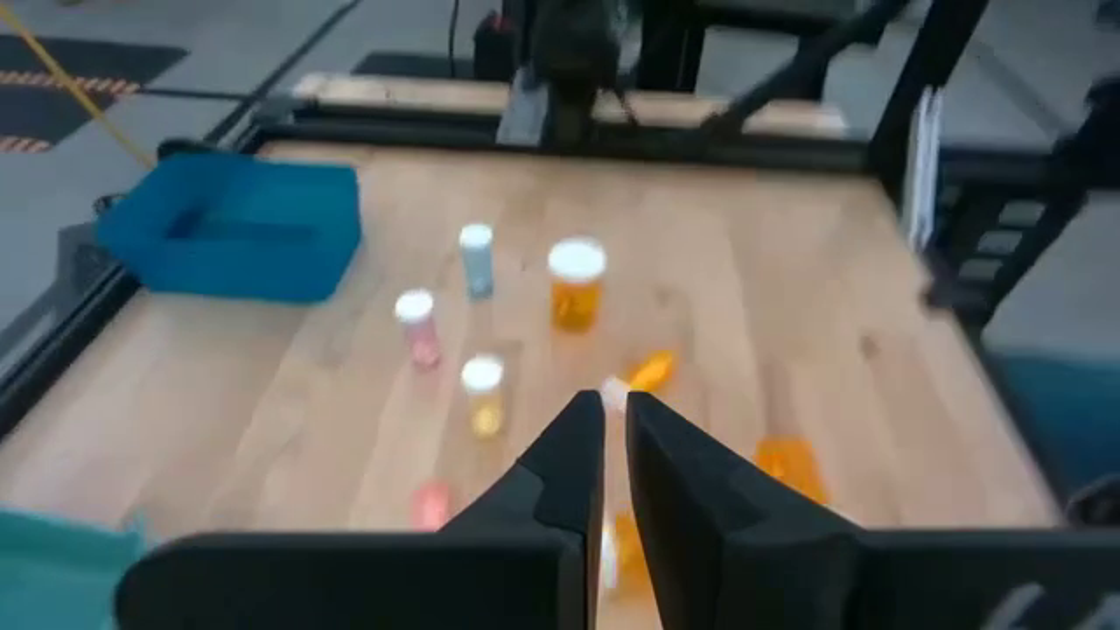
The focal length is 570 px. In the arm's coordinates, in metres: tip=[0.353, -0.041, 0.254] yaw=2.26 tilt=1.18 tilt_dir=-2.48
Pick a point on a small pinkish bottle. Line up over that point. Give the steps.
Small pinkish bottle: at (413, 303)
Going straight down, the gripper lands: below the image
Gap right in the image ~ -0.108 m
Gap up in the image ~ 0.239 m
Image right, in the arm's axes = (cos(yaw), sin(yaw)) = (cos(2.26), sin(2.26)) = (-0.636, 0.772)
Image up, in the arm's axes = (-sin(yaw), cos(yaw)) = (-0.772, -0.636)
Move = gap right * image right + gap up * image up = -0.108 * (-0.636, 0.772) + 0.239 * (-0.772, -0.636) = (-0.116, -0.235) m
Goal = tip + move = (0.353, -0.041) + (-0.116, -0.235) = (0.237, -0.276) m
Length of the move = sqrt((-0.116)**2 + (-0.235)**2) = 0.262 m
Already lined up (within 0.02 m)? 0.262 >= 0.02, so no
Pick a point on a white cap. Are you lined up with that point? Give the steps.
White cap: at (578, 256)
Going straight down, the gripper lands: below the image
Gap right in the image ~ 0.011 m
Gap up in the image ~ 0.290 m
Image right, in the arm's axes = (cos(yaw), sin(yaw)) = (cos(2.26), sin(2.26)) = (-0.636, 0.772)
Image up, in the arm's axes = (-sin(yaw), cos(yaw)) = (-0.772, -0.636)
Move = gap right * image right + gap up * image up = 0.011 * (-0.636, 0.772) + 0.290 * (-0.772, -0.636) = (-0.231, -0.176) m
Goal = tip + move = (0.353, -0.041) + (-0.231, -0.176) = (0.122, -0.217) m
Length of the move = sqrt((-0.231)**2 + (-0.176)**2) = 0.290 m
Lined up (within 0.02 m)? 0.290 >= 0.02, so no
